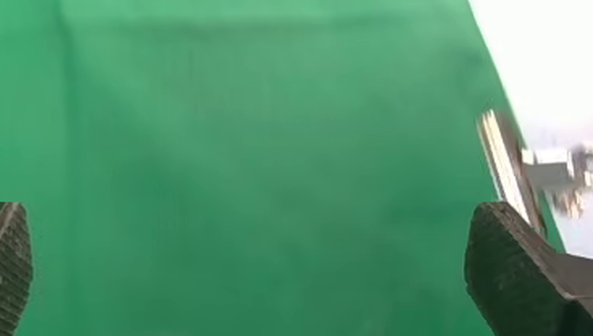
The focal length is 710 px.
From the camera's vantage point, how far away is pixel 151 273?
1.054ft

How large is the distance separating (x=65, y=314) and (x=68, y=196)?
60 mm

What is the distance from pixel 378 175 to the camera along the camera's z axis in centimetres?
37.2

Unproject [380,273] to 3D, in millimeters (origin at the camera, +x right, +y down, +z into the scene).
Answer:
(39, 51, 343)

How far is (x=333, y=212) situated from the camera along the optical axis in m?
0.356

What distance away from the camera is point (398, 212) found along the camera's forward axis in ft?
1.189

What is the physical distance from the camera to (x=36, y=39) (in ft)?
1.238

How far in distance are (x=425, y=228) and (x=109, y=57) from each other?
19.0cm

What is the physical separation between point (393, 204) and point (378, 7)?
0.441ft

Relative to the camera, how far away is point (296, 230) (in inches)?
13.66

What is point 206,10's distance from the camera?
0.409 metres

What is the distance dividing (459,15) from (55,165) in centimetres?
25.6

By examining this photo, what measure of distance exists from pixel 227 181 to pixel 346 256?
0.069 metres

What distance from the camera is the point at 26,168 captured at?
0.337 meters

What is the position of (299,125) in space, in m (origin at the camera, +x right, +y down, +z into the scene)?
(0.000, -0.023, 0.379)

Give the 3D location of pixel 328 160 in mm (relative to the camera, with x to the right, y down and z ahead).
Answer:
(15, -4, 371)

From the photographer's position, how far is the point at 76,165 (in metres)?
0.343

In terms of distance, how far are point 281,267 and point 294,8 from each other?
0.165 meters
